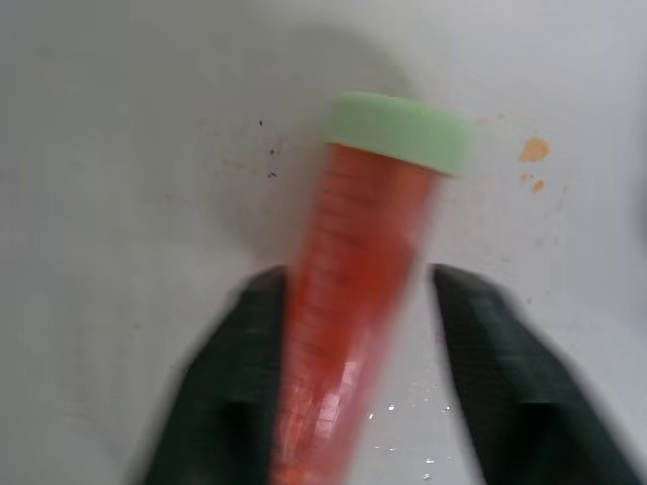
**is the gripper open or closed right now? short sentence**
The gripper is open.

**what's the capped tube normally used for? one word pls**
Storage

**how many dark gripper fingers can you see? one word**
Two

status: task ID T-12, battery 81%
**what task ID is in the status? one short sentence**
The task ID is T-12.

**Tell me how far into the scene the spot at (173, 283) sits, measured from the camera.**
111 mm

